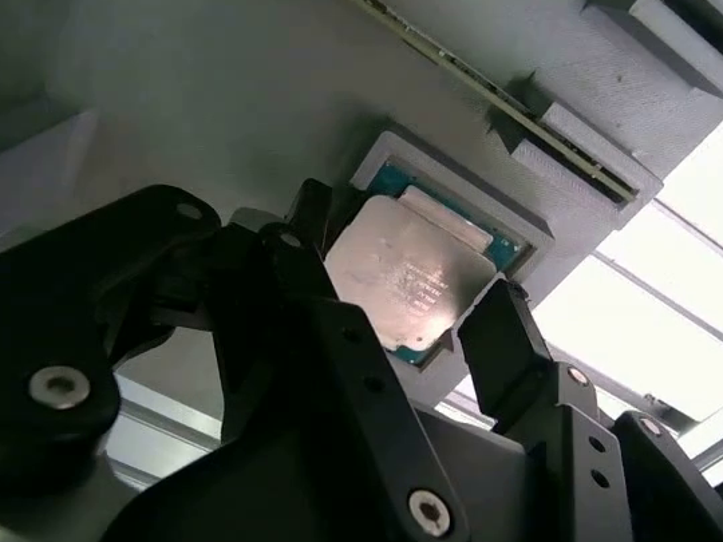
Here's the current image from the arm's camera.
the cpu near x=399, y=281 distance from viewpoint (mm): 152
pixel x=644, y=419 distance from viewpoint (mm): 108
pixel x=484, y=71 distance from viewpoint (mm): 135
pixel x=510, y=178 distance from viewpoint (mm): 148
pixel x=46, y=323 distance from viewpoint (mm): 67
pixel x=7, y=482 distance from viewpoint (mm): 56
